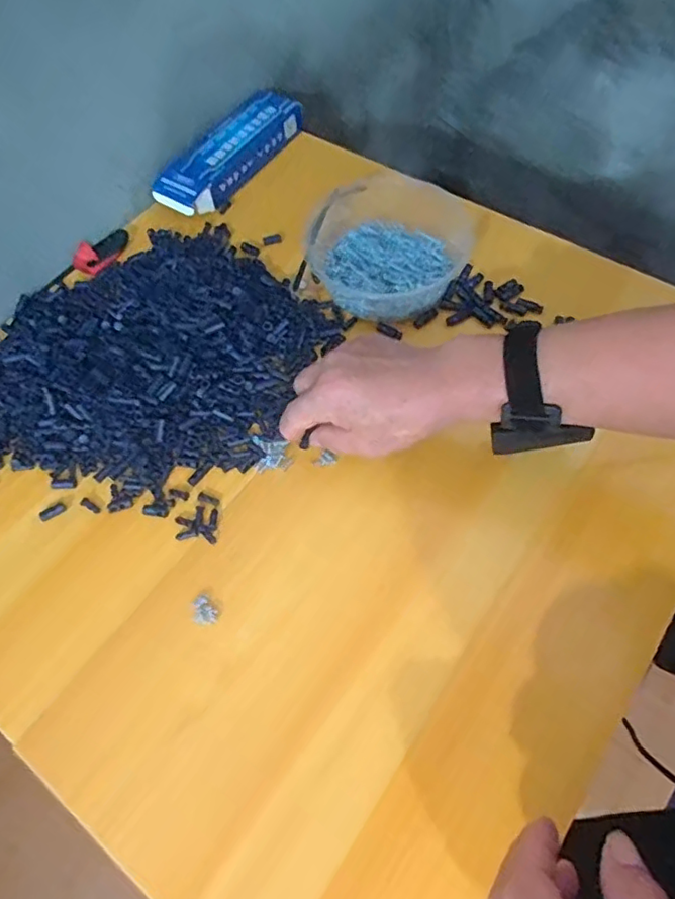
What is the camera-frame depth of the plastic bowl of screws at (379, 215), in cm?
52.9
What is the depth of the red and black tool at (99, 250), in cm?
56.5
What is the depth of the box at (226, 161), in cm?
60.8
